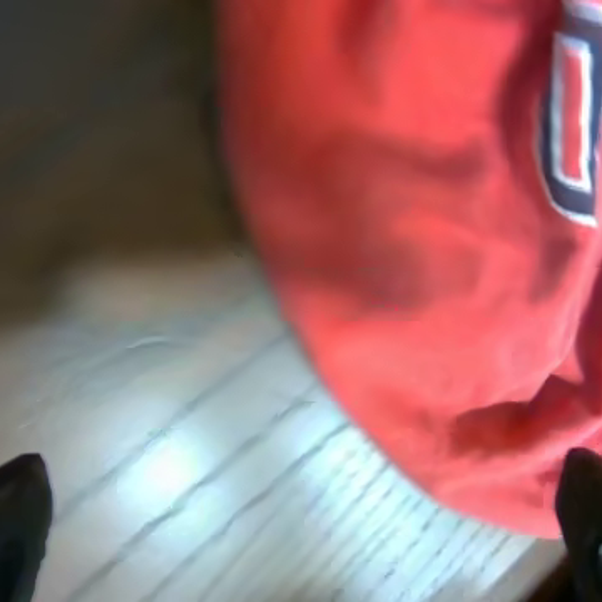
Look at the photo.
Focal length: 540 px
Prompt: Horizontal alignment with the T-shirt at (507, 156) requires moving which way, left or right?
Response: Right

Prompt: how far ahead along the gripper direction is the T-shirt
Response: 8.1 cm

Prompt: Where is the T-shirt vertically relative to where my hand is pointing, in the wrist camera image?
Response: 4.5 cm up

